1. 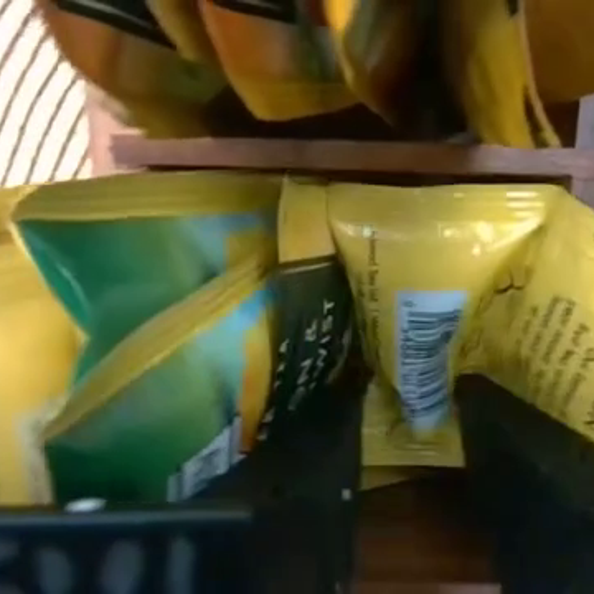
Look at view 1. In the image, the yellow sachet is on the right.
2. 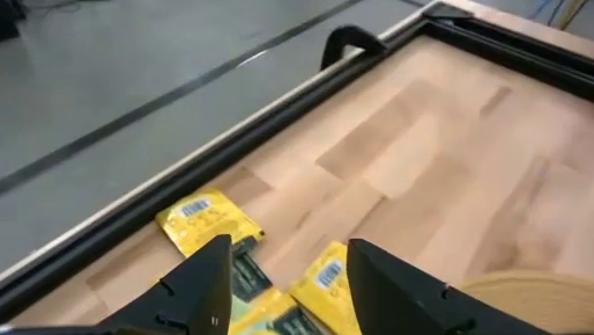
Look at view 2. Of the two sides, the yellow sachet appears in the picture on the left.
